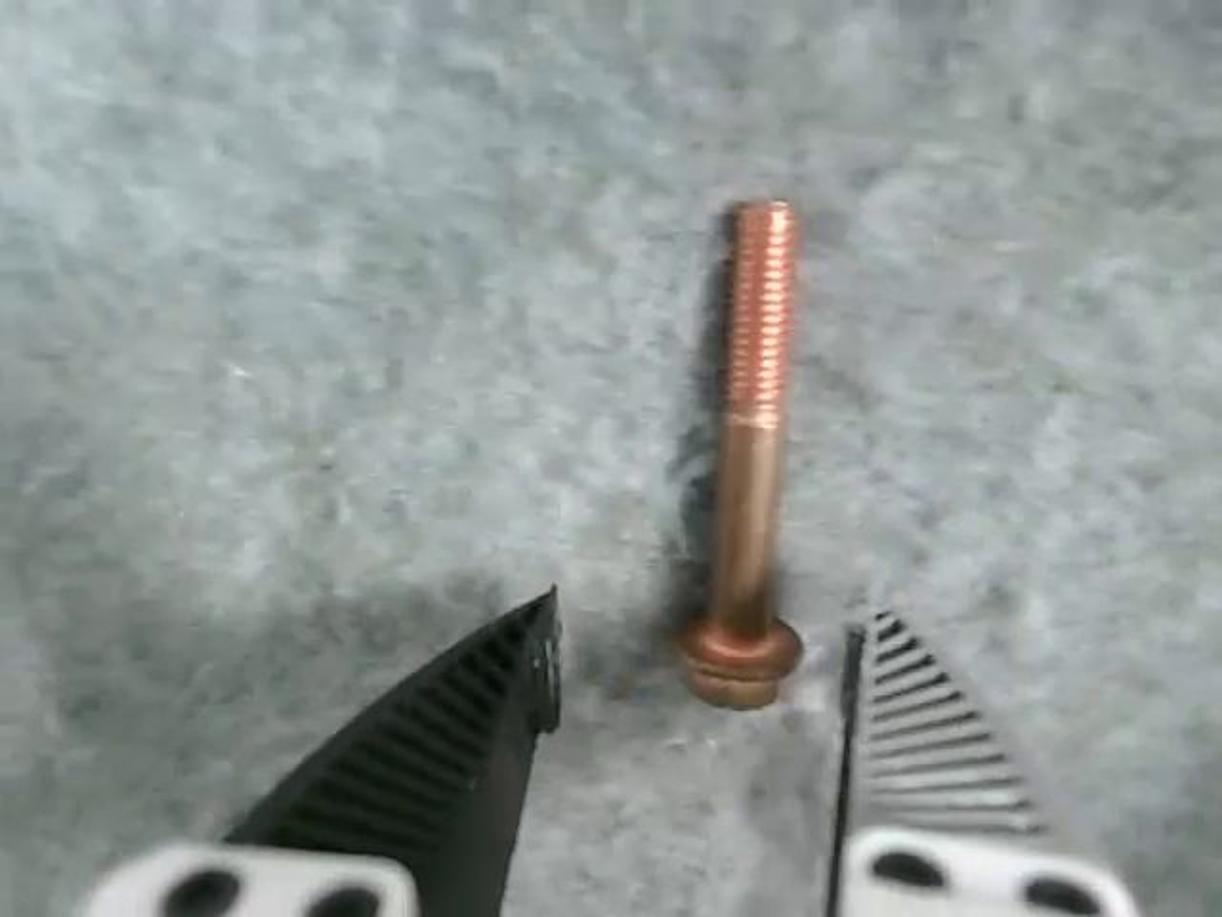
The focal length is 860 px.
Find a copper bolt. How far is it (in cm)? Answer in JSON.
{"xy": [749, 440], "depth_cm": 12.5}
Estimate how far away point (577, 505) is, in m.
0.137
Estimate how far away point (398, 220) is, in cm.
12.2
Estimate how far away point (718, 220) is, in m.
0.118
